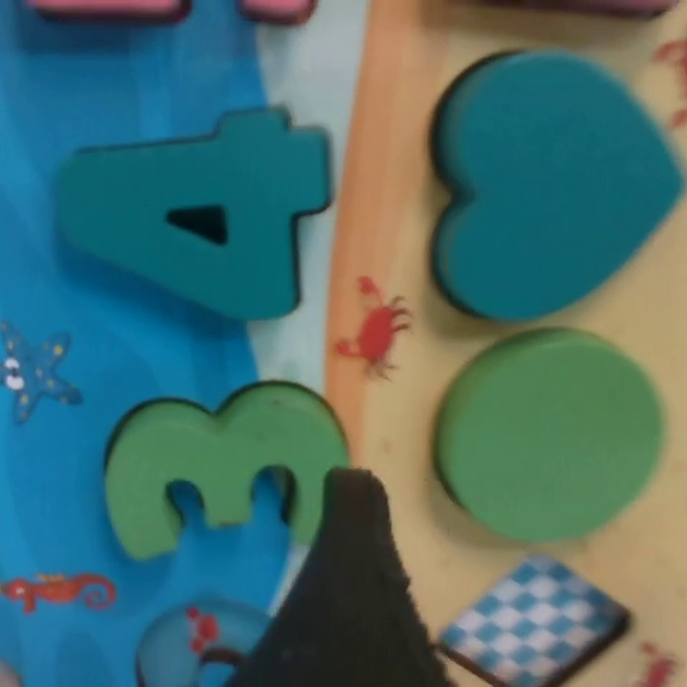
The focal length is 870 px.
The green disc located at (x=548, y=430) has a width of 0.03 m.
The teal heart located at (x=561, y=172) and the green disc located at (x=548, y=430) are 0.04 m apart.
